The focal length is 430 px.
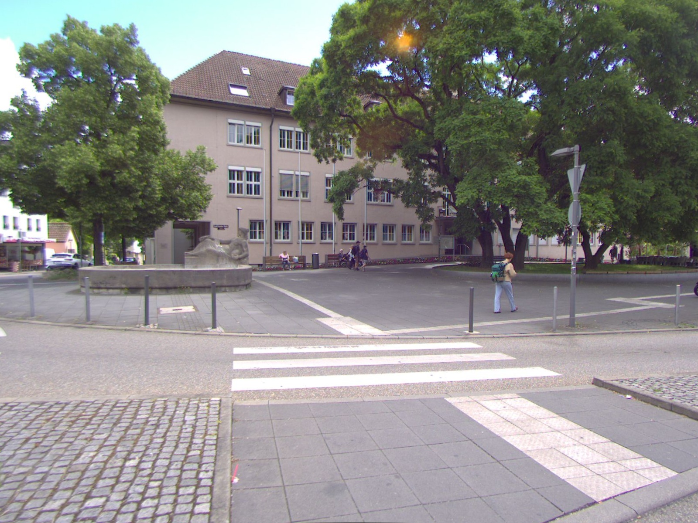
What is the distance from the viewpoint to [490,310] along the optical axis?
11.1 metres

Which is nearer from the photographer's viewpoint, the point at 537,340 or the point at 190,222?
the point at 537,340

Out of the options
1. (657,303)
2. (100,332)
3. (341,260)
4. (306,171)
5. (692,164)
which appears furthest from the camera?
(306,171)

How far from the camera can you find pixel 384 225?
1475 inches

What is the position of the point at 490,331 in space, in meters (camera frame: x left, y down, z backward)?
(-2.94, 1.39, -8.81)

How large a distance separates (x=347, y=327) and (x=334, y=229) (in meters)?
26.9

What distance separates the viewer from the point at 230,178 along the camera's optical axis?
3184 centimetres

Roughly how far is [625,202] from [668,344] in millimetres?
10649

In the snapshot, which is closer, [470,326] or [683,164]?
[470,326]

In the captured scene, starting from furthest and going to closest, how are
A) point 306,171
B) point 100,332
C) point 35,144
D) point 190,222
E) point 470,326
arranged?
point 190,222, point 306,171, point 35,144, point 470,326, point 100,332

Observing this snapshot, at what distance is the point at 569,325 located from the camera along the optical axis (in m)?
9.40

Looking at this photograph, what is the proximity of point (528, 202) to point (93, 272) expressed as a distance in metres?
15.4

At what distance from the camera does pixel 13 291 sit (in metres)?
13.5

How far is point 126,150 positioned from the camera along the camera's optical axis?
1928 cm

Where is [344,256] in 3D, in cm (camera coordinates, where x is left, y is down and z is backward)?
(32, -34, -3008)

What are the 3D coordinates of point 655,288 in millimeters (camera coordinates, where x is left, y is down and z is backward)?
(-11453, 968, -15767)

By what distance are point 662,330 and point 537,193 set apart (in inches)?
330

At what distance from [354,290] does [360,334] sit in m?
6.11

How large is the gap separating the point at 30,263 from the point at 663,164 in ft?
177

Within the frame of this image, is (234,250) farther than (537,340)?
Yes

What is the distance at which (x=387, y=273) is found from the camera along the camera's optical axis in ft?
67.3

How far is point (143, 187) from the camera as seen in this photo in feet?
69.7

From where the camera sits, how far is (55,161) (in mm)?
19467
